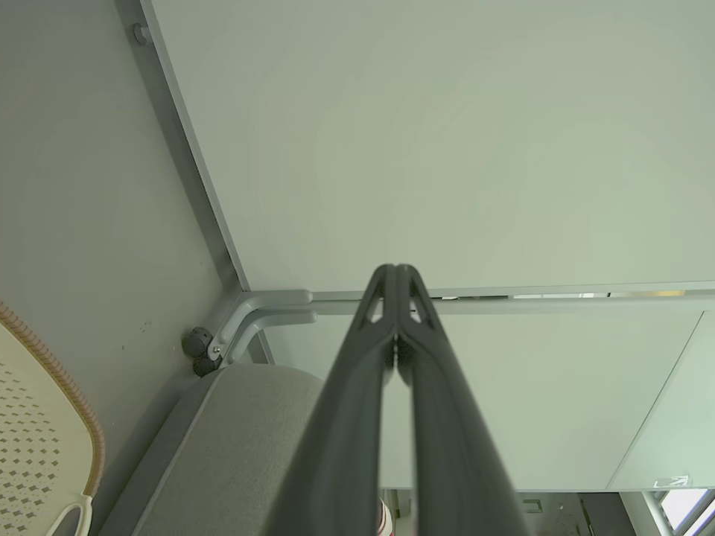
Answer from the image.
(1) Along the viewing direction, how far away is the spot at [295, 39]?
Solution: Roughly 24.1 in from the viewpoint.
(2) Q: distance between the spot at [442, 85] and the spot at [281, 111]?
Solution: About 11.7 in.
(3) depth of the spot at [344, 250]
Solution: 33.8 in.
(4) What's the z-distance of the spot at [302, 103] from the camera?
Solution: Close to 26.6 in.
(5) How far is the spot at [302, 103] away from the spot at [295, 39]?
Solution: My estimate is 4.1 in.
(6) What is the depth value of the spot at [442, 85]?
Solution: The camera is 24.5 in from the spot at [442, 85].
